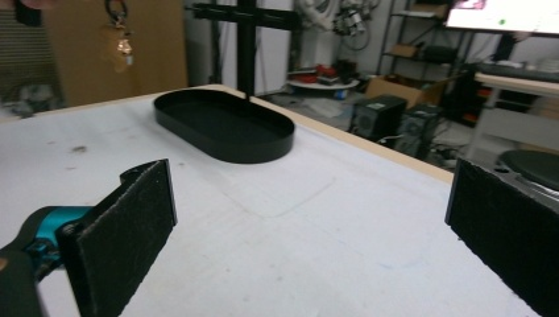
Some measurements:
From the camera's point of view, which is nearer: the surface at [335, 239] or the tray at [226, 126]?
=> surface at [335, 239]
Which one's nearer, the surface at [458, 69] or the dangling charm at [120, 40]?
=> dangling charm at [120, 40]
Work out how far the dangling charm at [120, 40] is from the tray at [226, 126]. [metres] A rough figure will do.
=> 0.22
Give the depth of the surface at [274, 124] relative to the camera. [metres] A rough figure will do.
=> 0.51
How far is the surface at [194, 181] from the surface at [274, 124]? [metres] A rough figure will do.
=> 0.20
Is it more than 5 meters from the camera to the surface at [446, 48]? (Y/N)
=> N
Depth of the surface at [194, 181] from the viewer? [metres] A rough figure will do.
=> 0.36
